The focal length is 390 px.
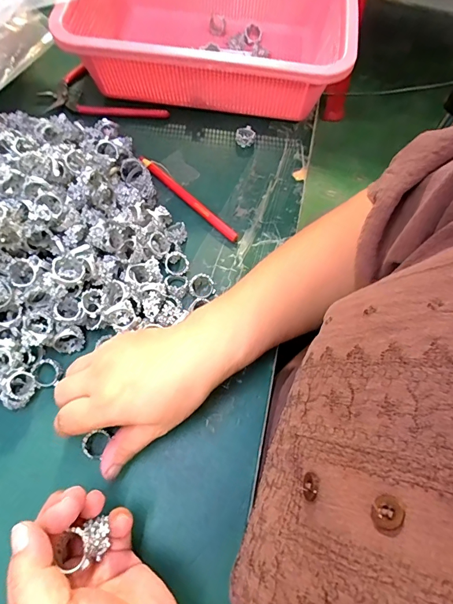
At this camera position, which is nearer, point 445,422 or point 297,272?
point 445,422

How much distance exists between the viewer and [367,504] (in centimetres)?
16.1

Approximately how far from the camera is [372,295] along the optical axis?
0.217 meters

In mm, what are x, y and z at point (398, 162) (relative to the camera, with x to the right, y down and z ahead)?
(123, -99, 274)

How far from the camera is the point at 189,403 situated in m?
0.262

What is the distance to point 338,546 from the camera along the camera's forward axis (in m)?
0.158

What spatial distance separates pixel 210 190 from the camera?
0.404 meters

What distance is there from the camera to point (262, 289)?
0.288m

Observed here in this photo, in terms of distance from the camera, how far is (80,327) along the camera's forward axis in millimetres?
327

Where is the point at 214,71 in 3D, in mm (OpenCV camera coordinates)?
(-12, -227, 380)

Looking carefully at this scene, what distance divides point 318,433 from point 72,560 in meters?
0.171

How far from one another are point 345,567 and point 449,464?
5.8 centimetres

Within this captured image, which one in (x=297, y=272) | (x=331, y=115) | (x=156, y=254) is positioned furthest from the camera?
(x=331, y=115)

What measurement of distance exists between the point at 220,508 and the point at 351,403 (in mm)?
158

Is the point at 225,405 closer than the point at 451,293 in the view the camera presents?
No

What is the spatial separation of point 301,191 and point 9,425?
0.347 m

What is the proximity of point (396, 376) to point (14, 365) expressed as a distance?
0.889ft

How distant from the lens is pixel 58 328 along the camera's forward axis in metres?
0.320

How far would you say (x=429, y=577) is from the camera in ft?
0.451

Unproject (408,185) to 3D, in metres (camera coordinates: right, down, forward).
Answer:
(0.124, -0.080, 0.263)

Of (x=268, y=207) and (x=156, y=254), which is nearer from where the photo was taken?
(x=156, y=254)

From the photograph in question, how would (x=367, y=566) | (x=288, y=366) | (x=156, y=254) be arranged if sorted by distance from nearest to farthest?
(x=367, y=566) → (x=156, y=254) → (x=288, y=366)

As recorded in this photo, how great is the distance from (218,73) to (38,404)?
13.75 inches
